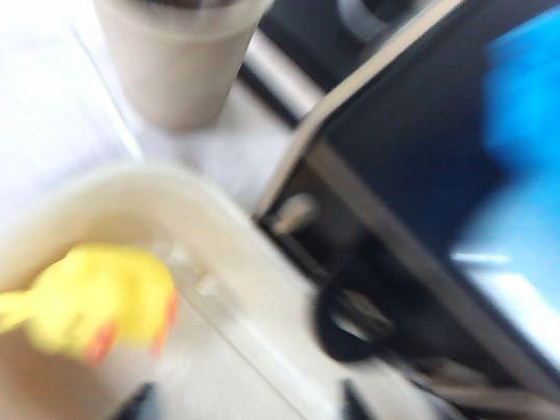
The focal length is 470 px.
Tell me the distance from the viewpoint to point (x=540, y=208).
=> Depth: 13 cm.
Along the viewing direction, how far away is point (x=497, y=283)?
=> That's 13 cm.
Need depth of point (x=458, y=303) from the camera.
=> The camera is 14 cm from point (x=458, y=303).
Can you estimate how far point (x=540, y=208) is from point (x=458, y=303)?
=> ~4 cm
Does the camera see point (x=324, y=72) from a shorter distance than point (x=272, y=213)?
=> No.
